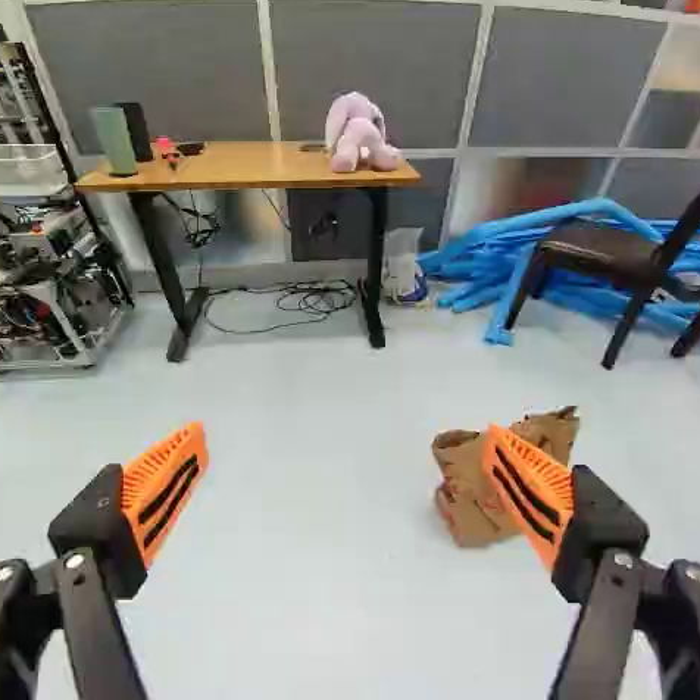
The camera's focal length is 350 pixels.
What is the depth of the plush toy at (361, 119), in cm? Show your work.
Actual span: about 22.5 cm
Edge pixels: (361, 94), (363, 159)
Span in pixels = sqrt((363 - 361)^2 + (159 - 94)^2) = 65 px
Depth = focal length * actual span / span in pixels = 350 * 22.5 / 65 = 121.2 cm
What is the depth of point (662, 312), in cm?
163.3
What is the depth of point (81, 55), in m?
1.215
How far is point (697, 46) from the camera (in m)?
1.443
